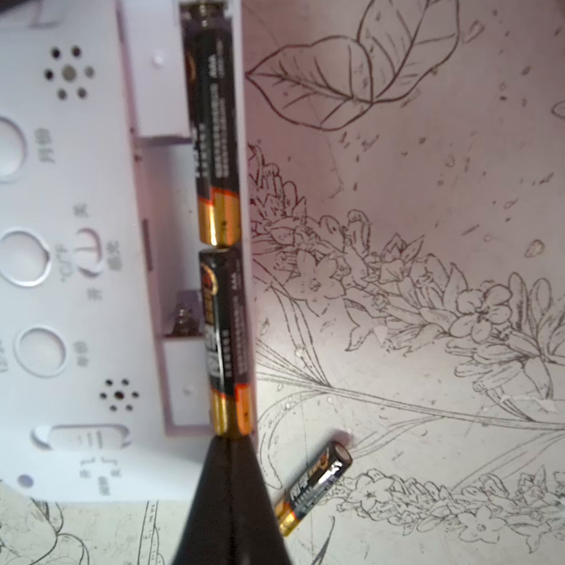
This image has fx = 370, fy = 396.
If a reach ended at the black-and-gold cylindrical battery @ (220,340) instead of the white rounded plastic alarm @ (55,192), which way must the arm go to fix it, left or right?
left
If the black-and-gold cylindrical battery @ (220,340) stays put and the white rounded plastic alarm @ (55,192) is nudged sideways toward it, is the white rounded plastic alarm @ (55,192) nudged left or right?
right
